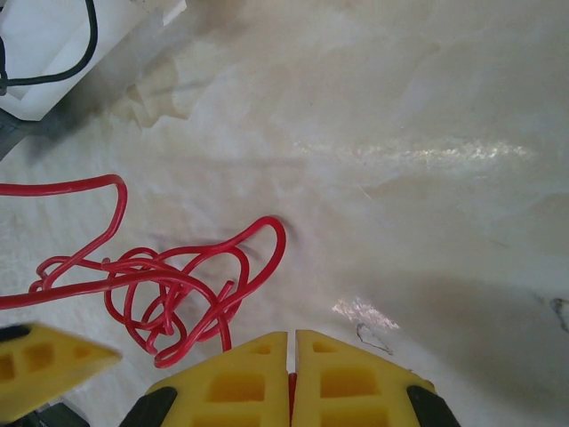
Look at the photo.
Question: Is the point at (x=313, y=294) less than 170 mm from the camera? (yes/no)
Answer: yes

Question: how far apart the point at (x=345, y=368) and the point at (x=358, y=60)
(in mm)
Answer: About 75 mm.

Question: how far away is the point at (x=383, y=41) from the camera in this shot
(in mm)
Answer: Roughly 87 mm from the viewpoint.

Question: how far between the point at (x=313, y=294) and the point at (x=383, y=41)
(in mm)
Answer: I'd say 77 mm.

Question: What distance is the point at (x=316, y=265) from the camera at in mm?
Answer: 113 mm, roughly.

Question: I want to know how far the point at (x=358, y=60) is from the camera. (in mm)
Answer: Somewhere near 92 mm.

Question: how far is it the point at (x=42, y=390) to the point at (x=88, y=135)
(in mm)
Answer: Just about 128 mm.

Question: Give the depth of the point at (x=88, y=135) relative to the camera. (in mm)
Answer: Approximately 194 mm.

